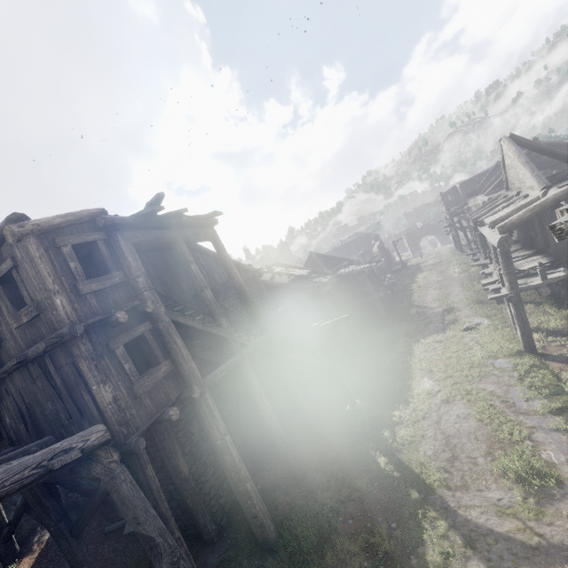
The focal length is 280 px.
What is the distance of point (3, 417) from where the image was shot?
27.8 feet

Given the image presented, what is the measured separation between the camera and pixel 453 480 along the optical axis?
757 cm

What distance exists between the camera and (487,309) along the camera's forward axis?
17.6m

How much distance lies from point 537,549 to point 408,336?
45.6 ft

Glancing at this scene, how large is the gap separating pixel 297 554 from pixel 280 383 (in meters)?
8.52

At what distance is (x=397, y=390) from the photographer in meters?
13.2

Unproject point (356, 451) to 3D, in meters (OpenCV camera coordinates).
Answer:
(2.69, 6.22, 10.55)

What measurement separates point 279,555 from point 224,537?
2.74 metres

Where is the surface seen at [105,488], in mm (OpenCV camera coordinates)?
(-4319, 4941, 6859)

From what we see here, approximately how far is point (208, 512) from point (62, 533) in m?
3.92

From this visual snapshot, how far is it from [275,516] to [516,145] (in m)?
20.0

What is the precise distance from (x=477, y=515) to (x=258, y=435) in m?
8.45

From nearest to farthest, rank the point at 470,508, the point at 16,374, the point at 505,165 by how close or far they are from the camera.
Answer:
the point at 470,508 < the point at 16,374 < the point at 505,165

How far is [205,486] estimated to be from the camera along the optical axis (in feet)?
31.3

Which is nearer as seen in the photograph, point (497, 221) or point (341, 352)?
point (497, 221)

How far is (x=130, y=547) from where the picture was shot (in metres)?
9.16

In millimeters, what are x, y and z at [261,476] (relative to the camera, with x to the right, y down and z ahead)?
(-893, 7580, 11203)

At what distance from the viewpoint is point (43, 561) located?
10039 mm

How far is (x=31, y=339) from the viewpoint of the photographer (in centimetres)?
704

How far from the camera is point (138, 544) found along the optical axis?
973 cm

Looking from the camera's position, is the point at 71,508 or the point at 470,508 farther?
the point at 71,508

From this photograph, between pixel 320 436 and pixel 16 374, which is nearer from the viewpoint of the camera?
pixel 16 374

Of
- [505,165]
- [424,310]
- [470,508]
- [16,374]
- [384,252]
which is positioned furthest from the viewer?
[384,252]
